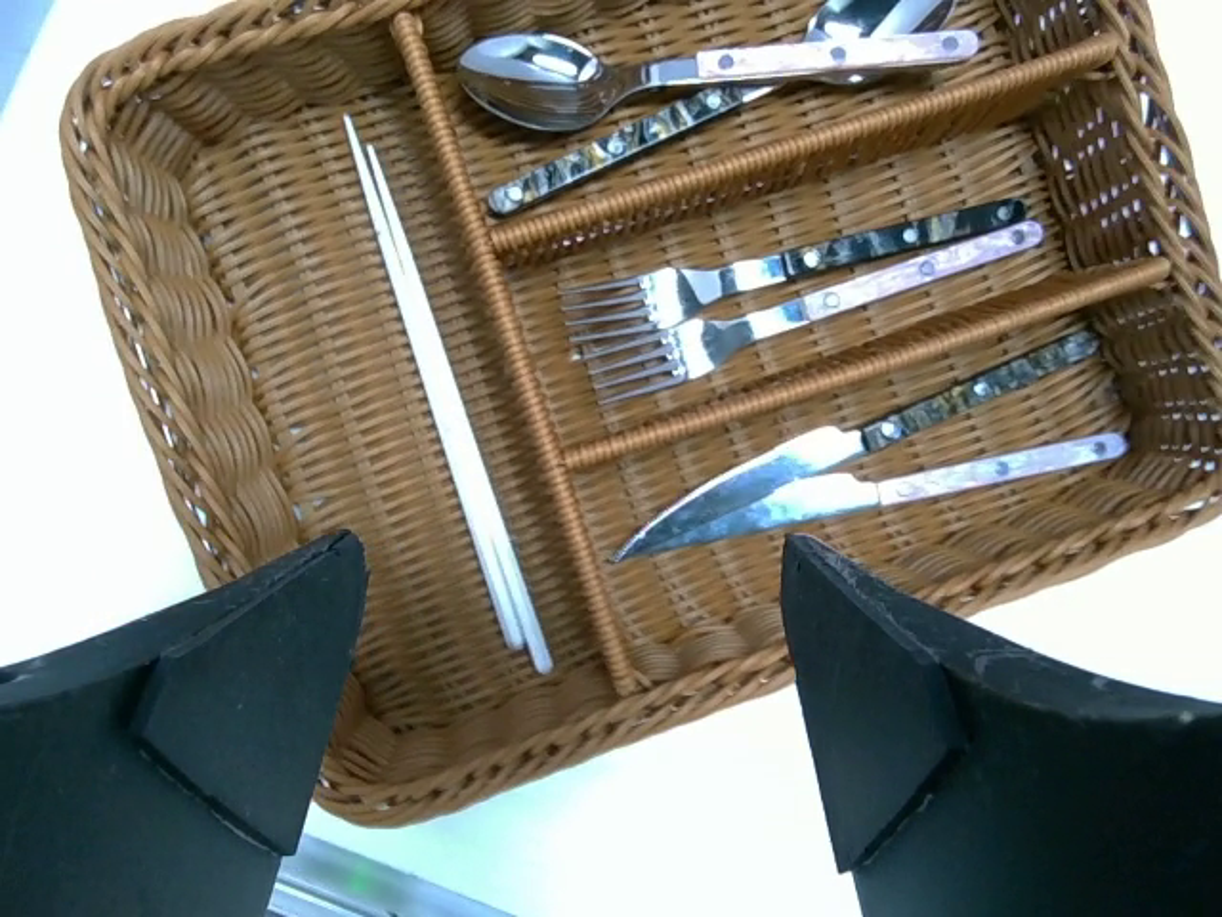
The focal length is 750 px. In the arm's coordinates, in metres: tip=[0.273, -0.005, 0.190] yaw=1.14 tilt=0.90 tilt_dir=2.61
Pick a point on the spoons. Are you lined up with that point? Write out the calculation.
Spoons: pixel (571, 79)
Spot straight below the gripper: (536, 508)
Error right in the picture ≈ 0.011 m
Error up in the picture ≈ 0.172 m
Picture right, in the arm's axes = (cos(yaw), sin(yaw)) = (cos(1.14), sin(1.14)) = (0.418, 0.909)
Picture up, in the arm's axes = (-sin(yaw), cos(yaw)) = (-0.909, 0.418)
Move = error right · picture right + error up · picture up = 0.011 · (0.418, 0.909) + 0.172 · (-0.909, 0.418) = (-0.152, 0.082) m
Target = tip + move = (0.273, -0.005) + (-0.152, 0.082) = (0.121, 0.077) m
Length of the move = √((-0.152)² + 0.082²) = 0.173 m
Lined up (within 0.02 m)? 0.173 ≥ 0.02, so no
